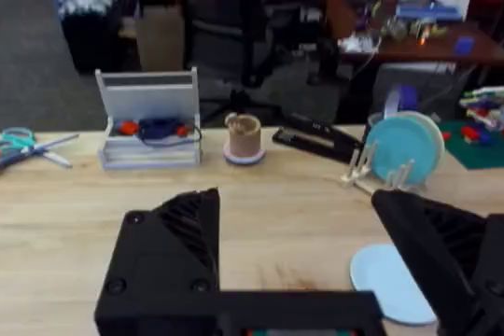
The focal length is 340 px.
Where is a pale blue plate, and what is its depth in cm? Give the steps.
Position in the image: (403, 138)
Edges: (395, 117), (410, 183)
Span in pixels = sqrt((410 - 395)^2 + (183 - 117)^2) = 68 px
Actual span ≈ 10.9 cm
Depth = focal length * actual span / span in pixels = 340 * 10.9 / 68 = 54.5 cm
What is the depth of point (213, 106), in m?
2.517
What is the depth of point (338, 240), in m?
0.494
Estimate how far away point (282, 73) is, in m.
3.095
